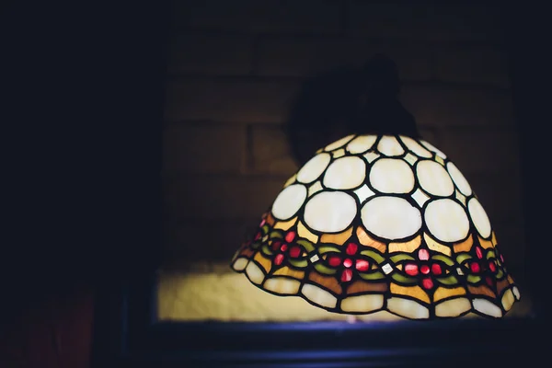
Side to side, the width of the stained glass lampshade is about 0.255 m.
The actual length of the amber glass panel at (410, 292) is close to 0.038 m.
